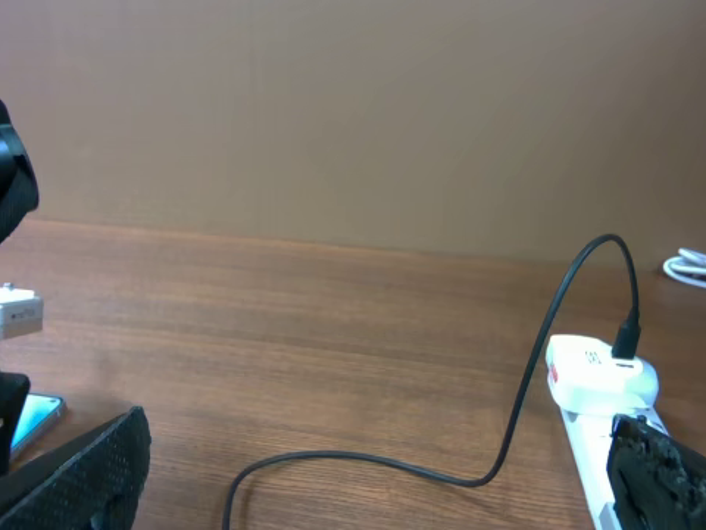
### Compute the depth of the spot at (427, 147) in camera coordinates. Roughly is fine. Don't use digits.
twenty-three inches

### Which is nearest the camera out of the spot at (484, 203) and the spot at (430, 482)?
the spot at (430, 482)

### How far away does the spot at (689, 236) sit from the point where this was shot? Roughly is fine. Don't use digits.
twenty-three inches

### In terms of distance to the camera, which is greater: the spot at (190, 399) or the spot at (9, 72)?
the spot at (9, 72)

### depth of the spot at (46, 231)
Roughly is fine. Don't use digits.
twenty-six inches

